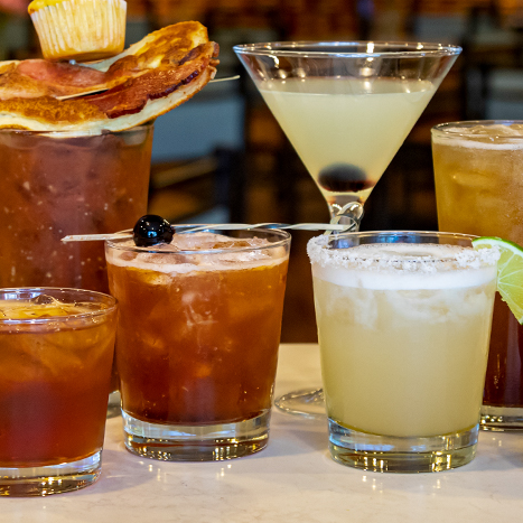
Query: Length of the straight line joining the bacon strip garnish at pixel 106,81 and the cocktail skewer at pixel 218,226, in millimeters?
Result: Close to 94 millimeters.
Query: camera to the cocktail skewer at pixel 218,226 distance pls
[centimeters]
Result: I'd estimate 91.3 centimeters.
